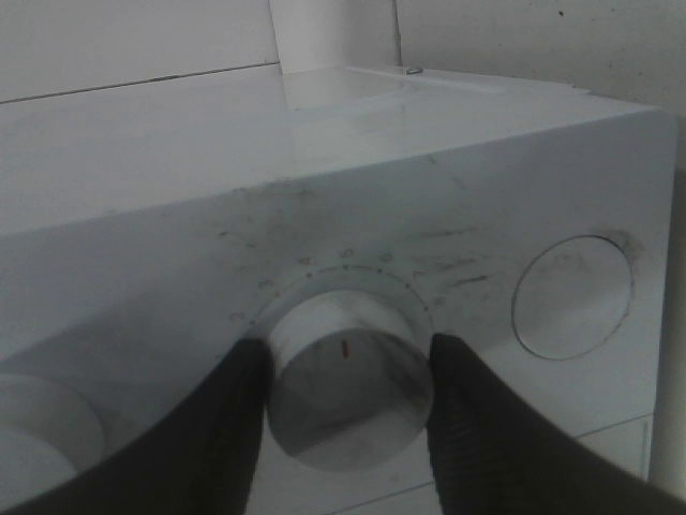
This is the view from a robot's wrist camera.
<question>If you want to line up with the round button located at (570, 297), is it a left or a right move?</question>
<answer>Right.</answer>
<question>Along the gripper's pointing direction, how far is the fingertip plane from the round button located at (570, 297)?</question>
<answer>2.4cm.</answer>
